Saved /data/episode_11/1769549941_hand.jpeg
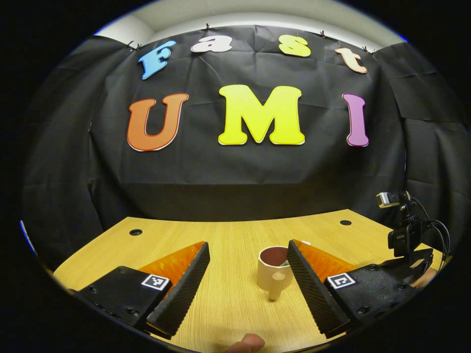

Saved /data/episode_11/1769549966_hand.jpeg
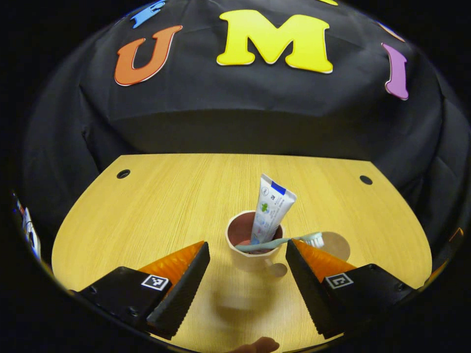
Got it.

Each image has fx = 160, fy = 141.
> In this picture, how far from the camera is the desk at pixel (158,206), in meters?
approx. 0.338 metres
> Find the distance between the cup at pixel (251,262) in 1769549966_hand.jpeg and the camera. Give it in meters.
approx. 0.172 metres
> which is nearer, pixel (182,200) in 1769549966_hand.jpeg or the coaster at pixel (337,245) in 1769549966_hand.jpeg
the coaster at pixel (337,245) in 1769549966_hand.jpeg
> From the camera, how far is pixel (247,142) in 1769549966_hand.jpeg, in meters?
approx. 0.476 metres
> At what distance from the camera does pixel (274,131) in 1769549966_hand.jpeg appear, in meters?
approx. 0.437 metres
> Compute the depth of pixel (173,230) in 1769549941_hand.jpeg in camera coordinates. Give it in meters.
approx. 0.496 metres
